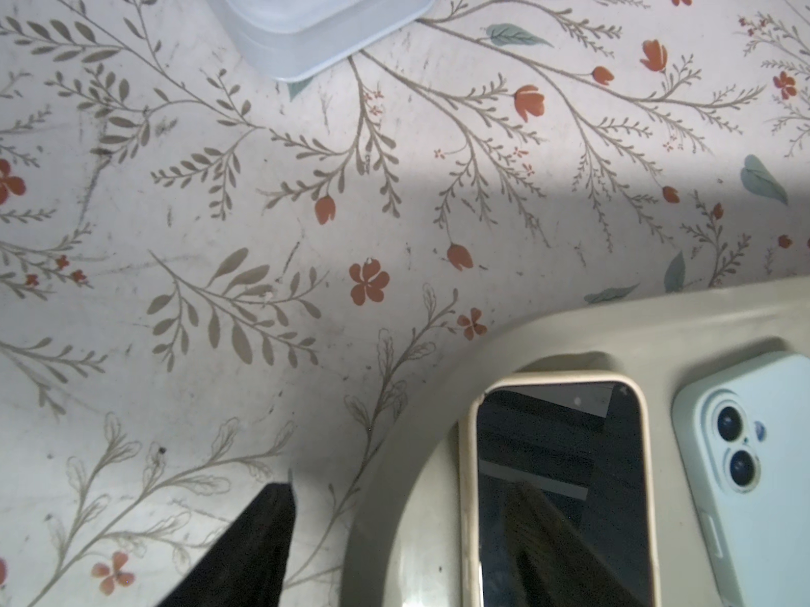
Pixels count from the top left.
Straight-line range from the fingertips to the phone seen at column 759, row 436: 0.17m.
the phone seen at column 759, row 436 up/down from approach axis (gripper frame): 0.03m down.
